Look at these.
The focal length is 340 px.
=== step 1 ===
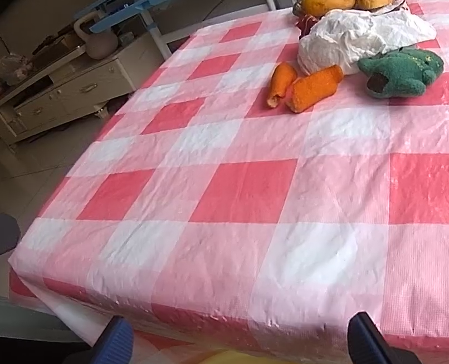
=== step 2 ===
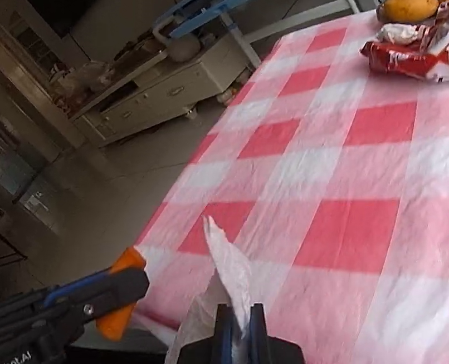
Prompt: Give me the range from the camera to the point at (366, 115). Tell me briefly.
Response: About 266 mm.

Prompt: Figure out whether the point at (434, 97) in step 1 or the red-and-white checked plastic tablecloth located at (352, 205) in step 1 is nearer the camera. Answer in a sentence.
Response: The closer one is the red-and-white checked plastic tablecloth located at (352, 205) in step 1.

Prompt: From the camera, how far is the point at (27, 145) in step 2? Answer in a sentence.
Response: The point at (27, 145) in step 2 sits about 4089 mm away.

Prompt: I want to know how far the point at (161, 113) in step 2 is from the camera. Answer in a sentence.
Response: I'd say 2016 mm.

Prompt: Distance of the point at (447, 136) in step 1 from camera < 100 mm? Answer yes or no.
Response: No.

